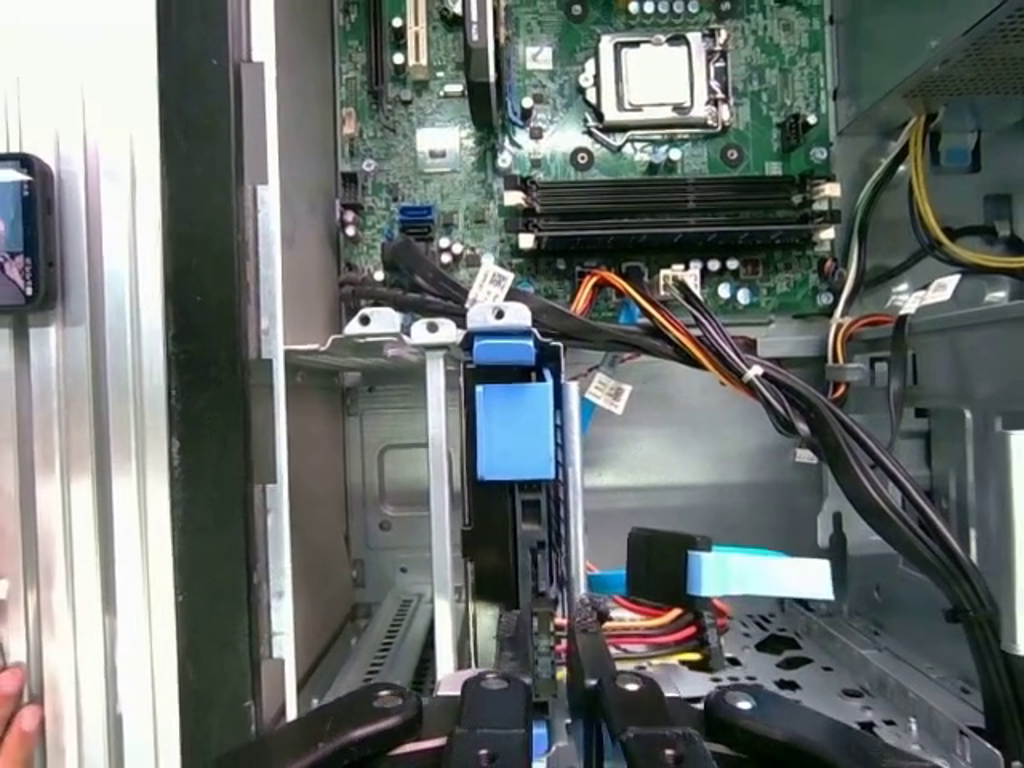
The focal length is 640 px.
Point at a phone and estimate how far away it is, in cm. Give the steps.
Pixel: (26, 176)
Endpoints: (28, 156), (28, 311)
Apparent span = 311 - 156 = 155 px
Actual span ≈ 7.8 cm
Depth = focal length × actual span / apparent span = 640 × 7.8 / 155 = 32.2 cm
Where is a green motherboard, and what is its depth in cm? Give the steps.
Pixel: (410, 143)
Endpoints: (338, 159), (829, 159)
Apparent span = 829 - 338 = 491 px
Actual span ≈ 24.2 cm
Depth = focal length × actual span / apparent span = 640 × 24.2 / 491 = 31.5 cm
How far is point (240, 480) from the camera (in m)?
0.153
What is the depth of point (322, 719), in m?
0.101
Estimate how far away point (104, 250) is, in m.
0.326
